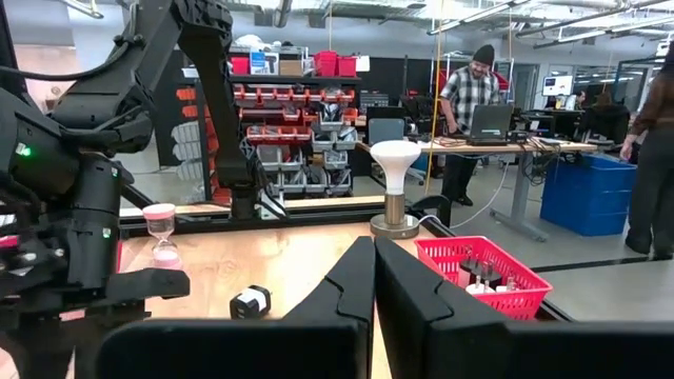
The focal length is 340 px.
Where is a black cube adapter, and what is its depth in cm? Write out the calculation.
Location: (251, 303)
Opposite edges: (230, 302), (270, 302)
Size in the image = 270 - 230 = 40 px
Actual size ≈ 4.6 cm
Distance = focal length * actual size / size in the image = 340 * 4.6 / 40 = 39.1 cm
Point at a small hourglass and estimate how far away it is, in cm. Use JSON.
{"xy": [158, 212], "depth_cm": 49.2}
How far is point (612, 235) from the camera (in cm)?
275.9
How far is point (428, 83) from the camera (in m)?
4.70
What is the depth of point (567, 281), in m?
2.08
